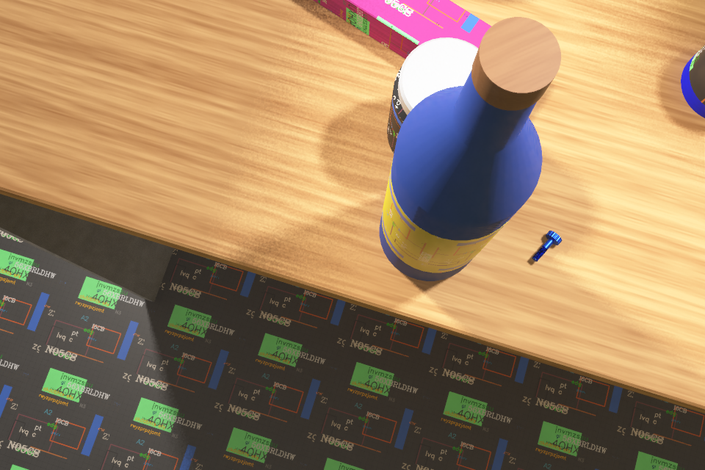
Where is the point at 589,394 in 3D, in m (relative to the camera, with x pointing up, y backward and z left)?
(-0.307, -1.426, -0.455)

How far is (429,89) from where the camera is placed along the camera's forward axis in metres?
0.481

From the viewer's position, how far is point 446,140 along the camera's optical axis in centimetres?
33.9

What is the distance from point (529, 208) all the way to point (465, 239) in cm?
18.0

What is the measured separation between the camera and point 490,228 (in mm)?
389

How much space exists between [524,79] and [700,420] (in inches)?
53.58

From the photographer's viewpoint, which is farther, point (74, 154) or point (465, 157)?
point (74, 154)

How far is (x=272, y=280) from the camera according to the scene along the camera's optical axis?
146.7cm

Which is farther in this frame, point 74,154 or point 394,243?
point 74,154

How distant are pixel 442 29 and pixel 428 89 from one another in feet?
0.340

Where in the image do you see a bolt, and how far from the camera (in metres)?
[547,244], 0.555 metres

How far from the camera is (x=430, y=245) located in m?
0.437

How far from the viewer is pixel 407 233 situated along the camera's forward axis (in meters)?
0.443

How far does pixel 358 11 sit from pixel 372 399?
0.979 meters

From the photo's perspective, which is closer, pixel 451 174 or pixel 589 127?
pixel 451 174

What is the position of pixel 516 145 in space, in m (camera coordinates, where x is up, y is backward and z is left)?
(0.040, -0.335, -0.074)

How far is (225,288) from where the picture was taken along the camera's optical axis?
1463 millimetres

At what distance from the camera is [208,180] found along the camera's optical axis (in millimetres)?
572
